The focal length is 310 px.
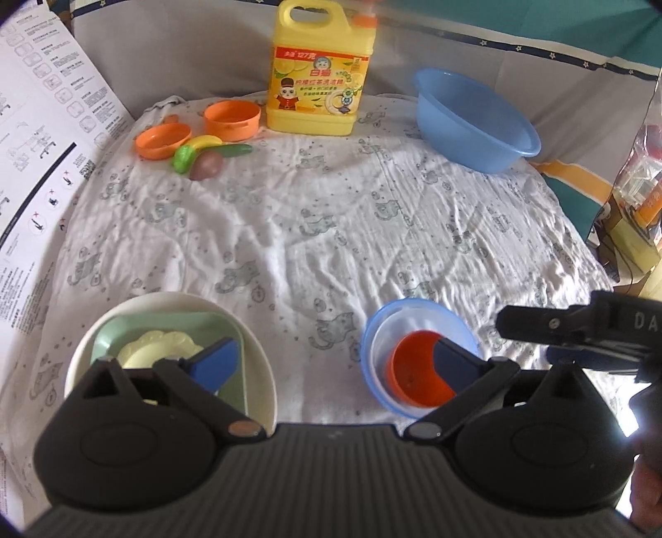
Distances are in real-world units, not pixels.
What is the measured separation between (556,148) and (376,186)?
561 mm

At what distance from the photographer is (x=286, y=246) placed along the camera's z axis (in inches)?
12.69

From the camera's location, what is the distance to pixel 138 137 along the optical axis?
37.8 centimetres

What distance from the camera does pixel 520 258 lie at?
0.381 metres

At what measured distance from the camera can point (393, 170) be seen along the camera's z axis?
0.446 metres

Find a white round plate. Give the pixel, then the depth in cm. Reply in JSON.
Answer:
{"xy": [259, 352], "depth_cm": 22.7}

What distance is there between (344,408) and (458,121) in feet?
1.393

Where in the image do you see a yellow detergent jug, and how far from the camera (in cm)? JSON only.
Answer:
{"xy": [318, 74], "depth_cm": 39.2}

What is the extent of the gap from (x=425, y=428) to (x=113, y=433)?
0.234 ft

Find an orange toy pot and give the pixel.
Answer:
(232, 118)

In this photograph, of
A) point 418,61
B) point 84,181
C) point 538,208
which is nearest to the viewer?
point 84,181

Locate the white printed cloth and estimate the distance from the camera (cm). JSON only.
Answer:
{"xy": [310, 231], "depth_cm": 34.0}

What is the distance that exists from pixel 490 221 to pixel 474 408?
0.415 m

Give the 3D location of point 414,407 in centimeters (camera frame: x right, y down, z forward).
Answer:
(5.9, 10.4, 20.3)

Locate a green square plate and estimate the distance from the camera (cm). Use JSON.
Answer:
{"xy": [165, 325], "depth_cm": 23.5}

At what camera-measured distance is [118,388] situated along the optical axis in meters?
0.068

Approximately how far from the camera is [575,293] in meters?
0.359

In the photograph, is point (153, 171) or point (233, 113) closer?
point (153, 171)

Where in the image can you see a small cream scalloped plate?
(152, 352)

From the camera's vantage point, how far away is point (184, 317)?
238 mm

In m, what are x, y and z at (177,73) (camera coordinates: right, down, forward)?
(-0.319, -0.393, 0.479)

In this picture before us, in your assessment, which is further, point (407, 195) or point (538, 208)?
point (538, 208)

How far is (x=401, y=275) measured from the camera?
0.324m
